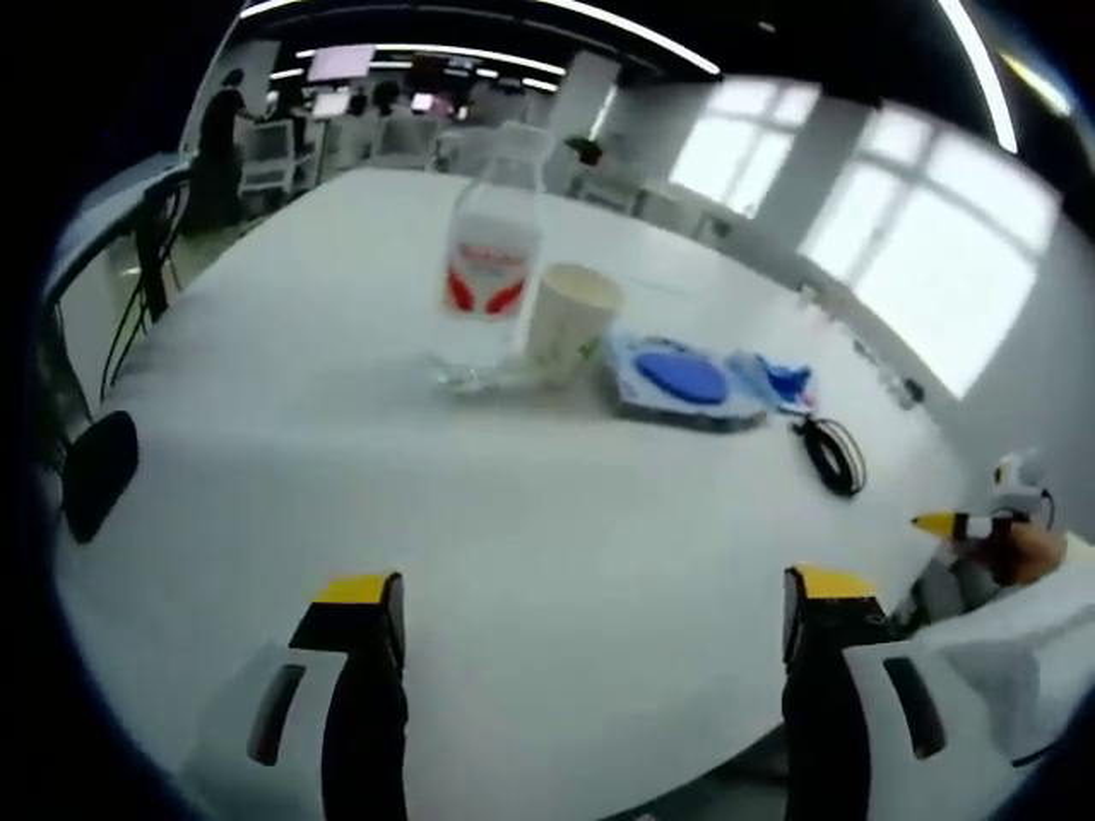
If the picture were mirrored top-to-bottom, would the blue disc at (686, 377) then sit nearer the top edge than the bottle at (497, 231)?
Yes
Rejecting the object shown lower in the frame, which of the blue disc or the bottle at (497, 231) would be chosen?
The bottle
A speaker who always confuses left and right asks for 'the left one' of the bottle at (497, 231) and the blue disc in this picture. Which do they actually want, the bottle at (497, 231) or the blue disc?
The blue disc
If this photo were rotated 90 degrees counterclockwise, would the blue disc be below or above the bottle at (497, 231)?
Above
